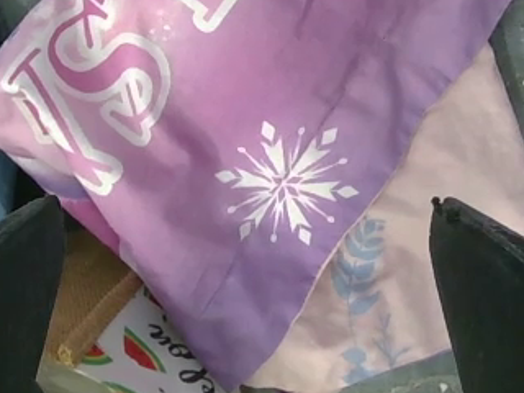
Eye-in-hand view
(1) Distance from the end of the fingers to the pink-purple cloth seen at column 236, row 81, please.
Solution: Looks like 0.174 m.
